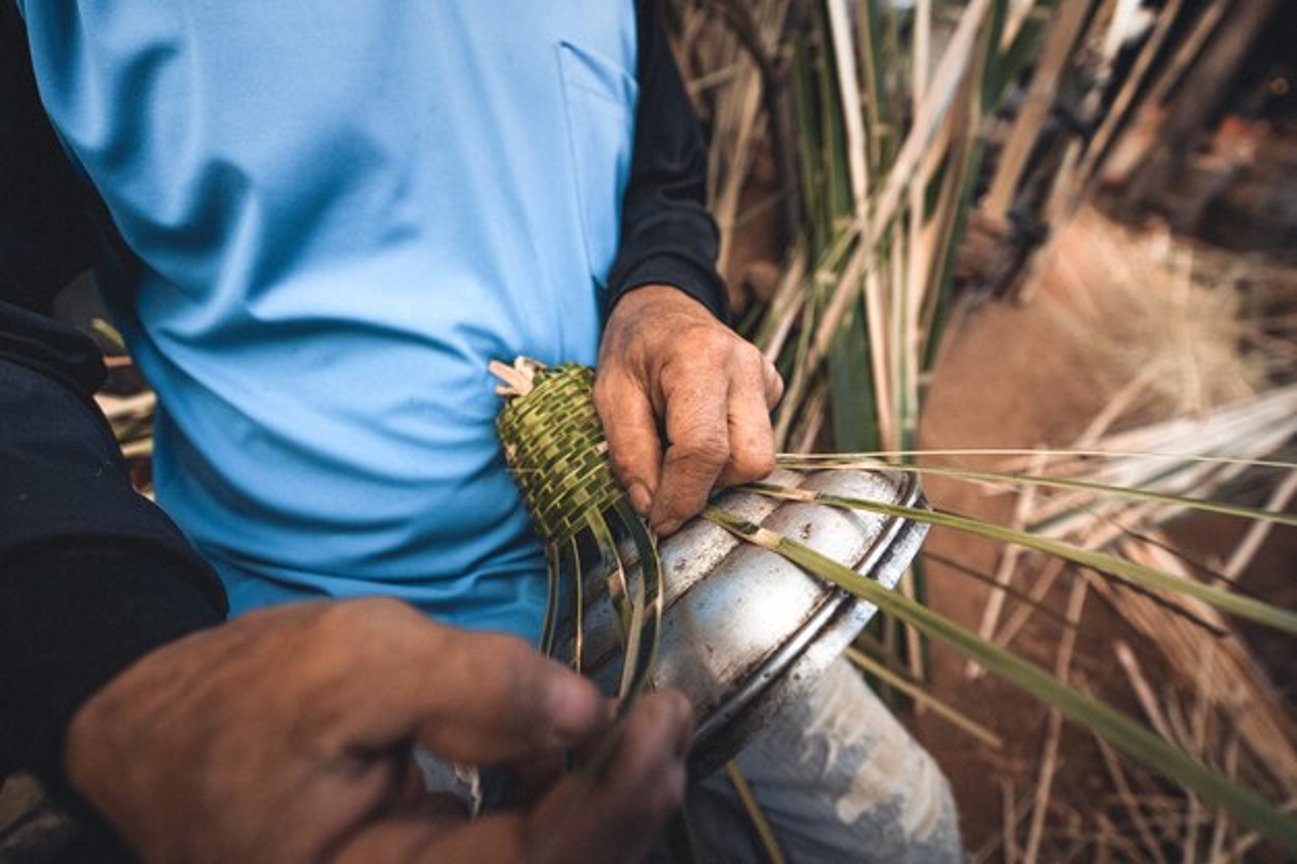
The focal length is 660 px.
Seen from the camera, the shirt pocket lies at a depth of 15.7 inches.
Seen from the camera, the point at <458, 583> lies at a depth of 13.8 inches.
Seen from the camera, the point at <183, 328> lies at a depth of 13.4 inches.
Seen from the camera, the point at <197, 173> lies at a depth of 11.9 inches.
Seen from the camera, the point at <193, 299> lies at a depth of 13.4 inches.
The straight-line distance between the point at <193, 299> and the shirt pocket at <597, 148> is 9.3 inches.
